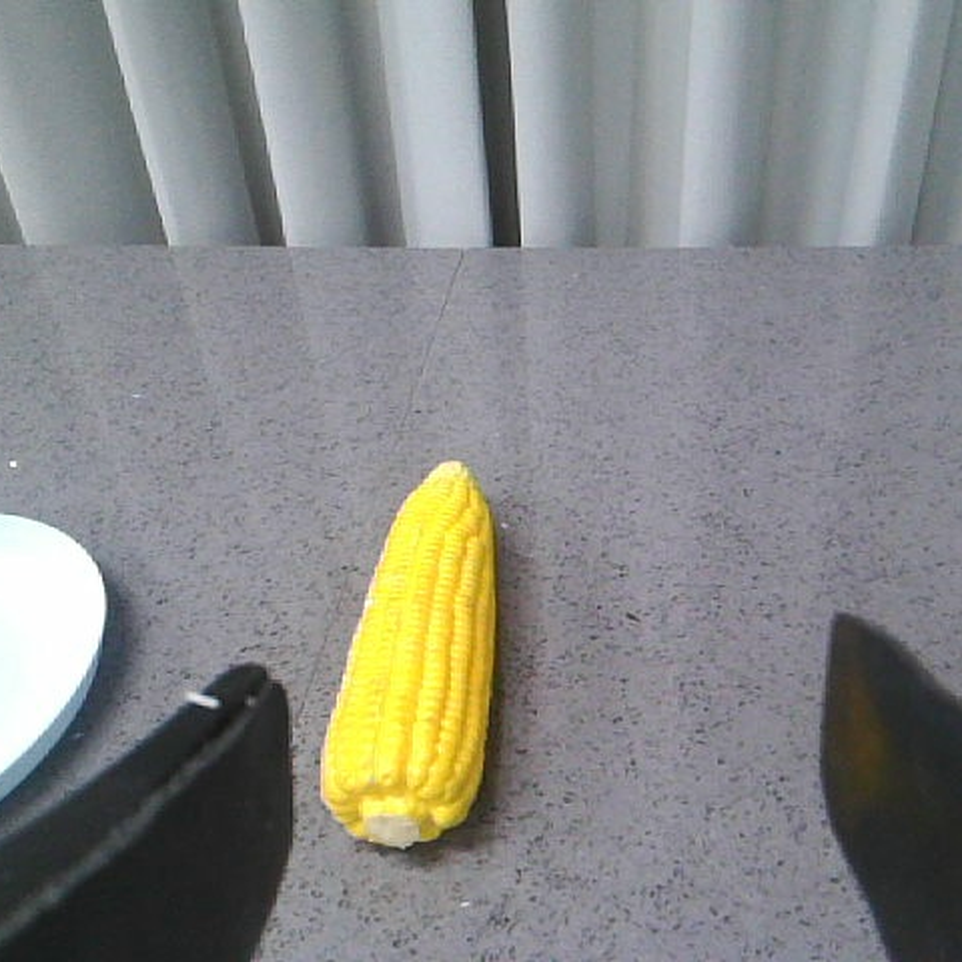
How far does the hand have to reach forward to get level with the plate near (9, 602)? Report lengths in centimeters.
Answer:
Around 26.9 centimeters
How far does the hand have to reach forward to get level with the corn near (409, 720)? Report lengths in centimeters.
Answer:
Around 16.2 centimeters
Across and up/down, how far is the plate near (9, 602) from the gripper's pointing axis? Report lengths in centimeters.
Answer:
Left: 22.8 centimeters, down: 13.2 centimeters
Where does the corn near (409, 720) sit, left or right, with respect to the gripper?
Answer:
Left
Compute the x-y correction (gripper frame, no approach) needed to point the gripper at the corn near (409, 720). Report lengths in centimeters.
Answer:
Left: 4.6 centimeters, down: 11.4 centimeters
